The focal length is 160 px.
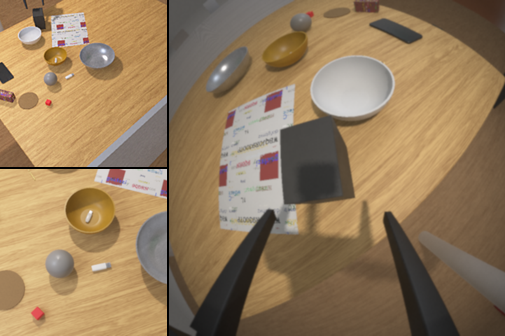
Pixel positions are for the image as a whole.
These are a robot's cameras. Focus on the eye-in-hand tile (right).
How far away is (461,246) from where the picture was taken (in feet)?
2.74

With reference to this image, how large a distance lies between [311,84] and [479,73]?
0.38 meters

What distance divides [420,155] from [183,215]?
661 mm

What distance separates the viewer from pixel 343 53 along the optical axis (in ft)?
0.97

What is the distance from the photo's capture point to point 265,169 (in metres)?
0.27

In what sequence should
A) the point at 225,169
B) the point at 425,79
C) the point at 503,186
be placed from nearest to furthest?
the point at 425,79, the point at 225,169, the point at 503,186

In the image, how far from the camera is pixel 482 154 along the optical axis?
0.92 metres

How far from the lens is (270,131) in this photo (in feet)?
0.94

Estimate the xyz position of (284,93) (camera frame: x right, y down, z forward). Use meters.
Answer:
(-0.115, -0.158, 0.302)

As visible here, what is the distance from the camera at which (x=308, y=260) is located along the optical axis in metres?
0.22

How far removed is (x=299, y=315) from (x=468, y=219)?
1.66 metres

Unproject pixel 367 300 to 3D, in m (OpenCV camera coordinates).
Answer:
(0.224, 1.030, 0.909)

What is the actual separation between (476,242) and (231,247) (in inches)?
58.69

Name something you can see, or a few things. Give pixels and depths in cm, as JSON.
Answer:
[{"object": "phone", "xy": [396, 30], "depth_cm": 27.5}, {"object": "ball", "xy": [300, 22], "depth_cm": 30.6}, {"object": "box", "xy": [314, 163], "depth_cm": 14.4}, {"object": "bowl", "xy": [352, 87], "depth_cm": 26.3}]

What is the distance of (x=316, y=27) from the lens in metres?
0.35

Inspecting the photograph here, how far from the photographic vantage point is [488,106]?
0.20 meters

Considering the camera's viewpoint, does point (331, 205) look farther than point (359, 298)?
No

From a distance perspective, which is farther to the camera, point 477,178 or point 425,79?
point 477,178
